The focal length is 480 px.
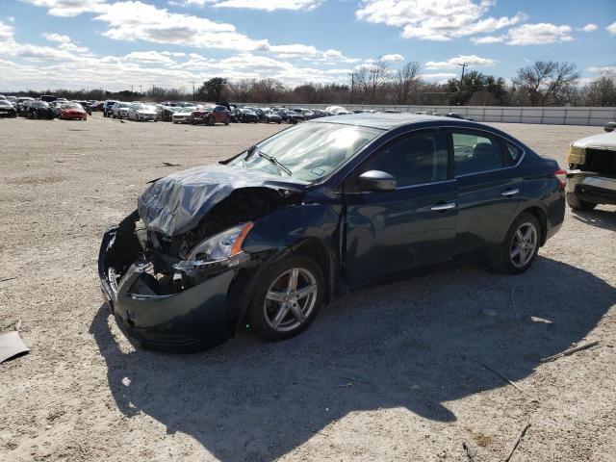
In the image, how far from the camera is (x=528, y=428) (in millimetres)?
2867

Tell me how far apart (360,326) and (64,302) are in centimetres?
262

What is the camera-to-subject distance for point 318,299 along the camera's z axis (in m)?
3.83

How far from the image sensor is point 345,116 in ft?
16.5

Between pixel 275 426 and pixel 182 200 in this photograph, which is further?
pixel 182 200

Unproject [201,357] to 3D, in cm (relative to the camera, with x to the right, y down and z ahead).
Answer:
(-77, 91, 349)

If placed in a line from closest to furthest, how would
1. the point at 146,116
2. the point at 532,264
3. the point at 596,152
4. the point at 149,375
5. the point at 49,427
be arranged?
1. the point at 49,427
2. the point at 149,375
3. the point at 532,264
4. the point at 596,152
5. the point at 146,116

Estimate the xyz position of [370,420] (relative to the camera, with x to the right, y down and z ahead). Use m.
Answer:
(0.37, 1.13, 2.89)

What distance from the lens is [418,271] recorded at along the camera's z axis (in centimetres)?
438

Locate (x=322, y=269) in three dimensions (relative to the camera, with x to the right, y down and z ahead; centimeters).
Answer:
(12, 30, 384)

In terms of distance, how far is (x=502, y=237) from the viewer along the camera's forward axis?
200 inches

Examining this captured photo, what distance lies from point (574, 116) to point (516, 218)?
5808 centimetres

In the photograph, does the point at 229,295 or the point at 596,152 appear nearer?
the point at 229,295

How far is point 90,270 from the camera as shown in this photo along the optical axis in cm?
505

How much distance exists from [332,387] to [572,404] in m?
1.53

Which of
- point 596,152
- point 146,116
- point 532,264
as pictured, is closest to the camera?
point 532,264

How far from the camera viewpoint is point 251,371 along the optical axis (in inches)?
132

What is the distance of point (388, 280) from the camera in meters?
4.18

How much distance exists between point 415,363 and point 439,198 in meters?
1.55

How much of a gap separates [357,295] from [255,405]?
192cm

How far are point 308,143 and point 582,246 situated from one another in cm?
433

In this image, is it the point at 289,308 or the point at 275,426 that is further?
the point at 289,308

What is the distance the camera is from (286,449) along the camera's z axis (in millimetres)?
2627
